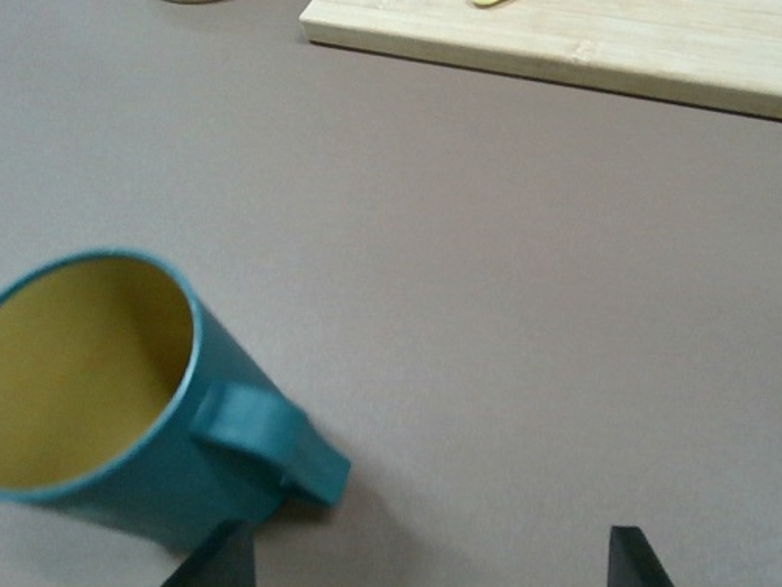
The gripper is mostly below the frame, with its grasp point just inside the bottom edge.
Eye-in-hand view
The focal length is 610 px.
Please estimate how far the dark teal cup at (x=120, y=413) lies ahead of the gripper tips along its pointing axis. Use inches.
3.0 in.

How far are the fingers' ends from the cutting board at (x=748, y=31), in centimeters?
32.6 cm.

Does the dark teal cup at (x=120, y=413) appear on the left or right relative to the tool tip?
Left.

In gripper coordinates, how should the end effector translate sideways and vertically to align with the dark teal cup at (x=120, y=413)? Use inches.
5.1 in to the left, 0.9 in up.

